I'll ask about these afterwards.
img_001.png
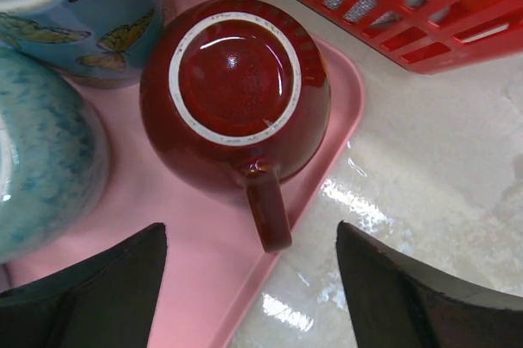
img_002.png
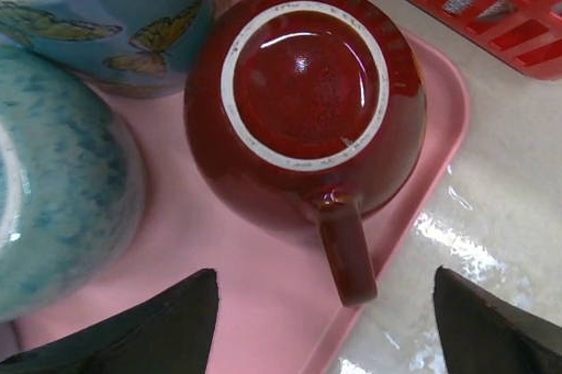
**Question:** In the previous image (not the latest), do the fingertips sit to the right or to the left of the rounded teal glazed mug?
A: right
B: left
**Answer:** A

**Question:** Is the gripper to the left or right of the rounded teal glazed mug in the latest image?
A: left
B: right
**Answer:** B

